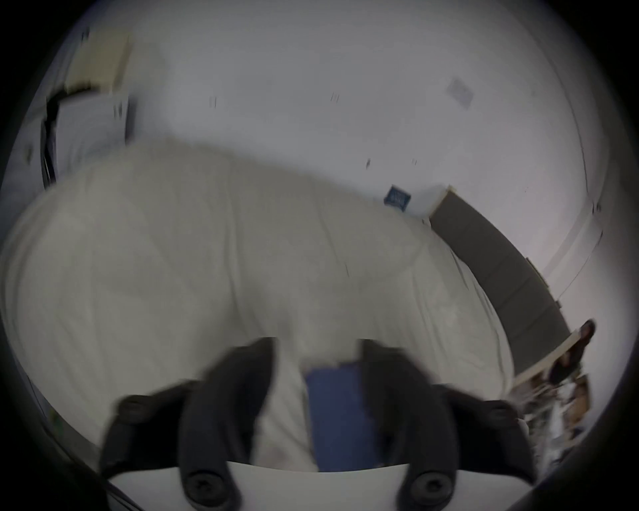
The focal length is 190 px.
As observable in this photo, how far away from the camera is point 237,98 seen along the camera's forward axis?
2.360 ft

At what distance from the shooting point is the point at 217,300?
0.866ft

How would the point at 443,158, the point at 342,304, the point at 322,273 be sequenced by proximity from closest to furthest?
the point at 342,304 < the point at 322,273 < the point at 443,158

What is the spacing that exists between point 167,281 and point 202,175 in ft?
1.35

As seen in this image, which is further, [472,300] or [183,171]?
[472,300]

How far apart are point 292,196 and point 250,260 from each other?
13.42 inches

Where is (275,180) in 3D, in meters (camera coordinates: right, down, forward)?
(-0.168, -0.289, 0.669)

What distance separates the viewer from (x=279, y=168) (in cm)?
79.2

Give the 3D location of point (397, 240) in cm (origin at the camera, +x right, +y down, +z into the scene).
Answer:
(30.8, -6.5, 71.2)

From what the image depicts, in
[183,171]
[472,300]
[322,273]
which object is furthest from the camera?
[472,300]

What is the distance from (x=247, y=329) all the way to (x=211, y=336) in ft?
0.18

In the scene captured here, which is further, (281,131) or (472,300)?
(281,131)

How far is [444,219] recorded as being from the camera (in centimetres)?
104.0

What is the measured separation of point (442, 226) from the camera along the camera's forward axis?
3.426 feet

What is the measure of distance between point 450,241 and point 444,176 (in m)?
0.50

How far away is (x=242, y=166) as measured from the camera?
2.153 ft

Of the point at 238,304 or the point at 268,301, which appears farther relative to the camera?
the point at 268,301

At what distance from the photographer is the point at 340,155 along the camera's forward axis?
99.7 cm

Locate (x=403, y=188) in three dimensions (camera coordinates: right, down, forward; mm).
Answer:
(559, -457, 1146)

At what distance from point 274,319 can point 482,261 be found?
39.01 inches

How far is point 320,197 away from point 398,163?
683 millimetres

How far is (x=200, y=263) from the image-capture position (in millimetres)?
293

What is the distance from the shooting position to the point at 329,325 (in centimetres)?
32.4
